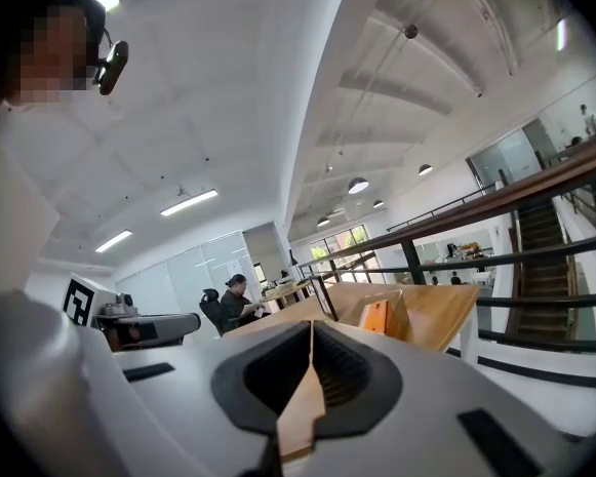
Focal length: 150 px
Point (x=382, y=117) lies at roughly 320.2 centimeters from the camera.
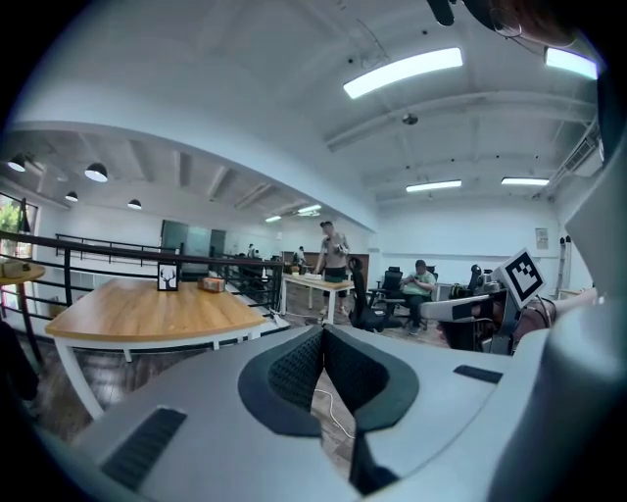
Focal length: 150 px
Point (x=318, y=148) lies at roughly 266.2 centimeters from the camera.
